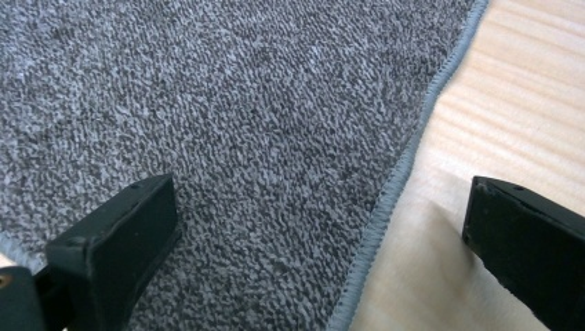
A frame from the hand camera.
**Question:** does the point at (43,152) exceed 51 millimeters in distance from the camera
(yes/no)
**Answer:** Yes

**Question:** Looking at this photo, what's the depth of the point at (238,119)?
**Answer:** 11.4 centimeters

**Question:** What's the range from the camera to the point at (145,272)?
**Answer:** 6.9 centimeters

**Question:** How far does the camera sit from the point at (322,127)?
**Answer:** 11.2 centimeters

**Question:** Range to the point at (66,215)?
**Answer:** 8.8 centimeters

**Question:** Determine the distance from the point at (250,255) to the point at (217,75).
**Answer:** 7.3 centimeters

